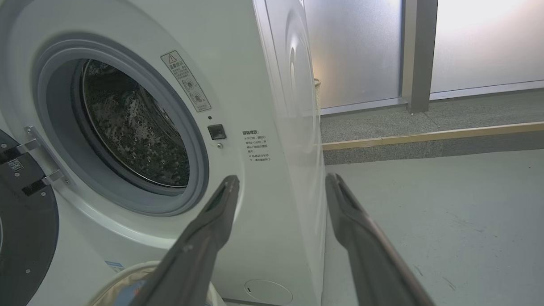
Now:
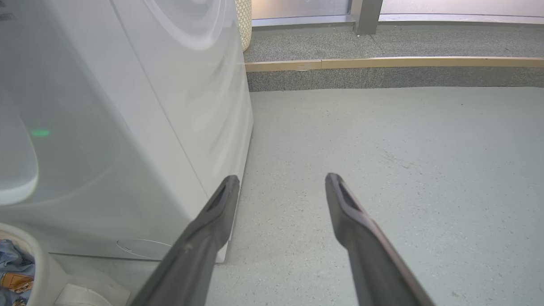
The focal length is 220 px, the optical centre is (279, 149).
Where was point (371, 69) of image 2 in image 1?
[429, 141]
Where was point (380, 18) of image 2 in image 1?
[431, 97]
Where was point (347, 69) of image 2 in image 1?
[406, 143]
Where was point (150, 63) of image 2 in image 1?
[300, 162]
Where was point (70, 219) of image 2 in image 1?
[228, 256]
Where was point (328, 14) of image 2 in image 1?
[381, 98]
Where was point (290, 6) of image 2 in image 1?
[349, 96]
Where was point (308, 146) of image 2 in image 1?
[379, 212]
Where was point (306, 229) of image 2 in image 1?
hidden
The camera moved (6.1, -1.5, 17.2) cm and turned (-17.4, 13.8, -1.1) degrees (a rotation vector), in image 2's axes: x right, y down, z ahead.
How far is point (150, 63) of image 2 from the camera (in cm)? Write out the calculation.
Match in image 1: (300, 162)
Lens distortion: small
Corrected for the turn = (300, 162) rotated by (17.4, -13.8, 1.1) degrees = (247, 93)
Disparity in x = 247 − 150 = 97 px
Pixels from centre = 247 − 279 = -32 px
Depth = (focal length × move right − pixels from centre × move ahead) ÷ disparity = (220 × 6.1 − (-32) × 17.2) ÷ 97 = (1342 − (-550.4)) ÷ 97 = 1892.4 ÷ 97 = 19.5 cm
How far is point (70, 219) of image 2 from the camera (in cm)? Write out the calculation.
Match in image 1: (228, 256)
Lens distortion: too large to triangulate
Depth ≈ 28.2 cm
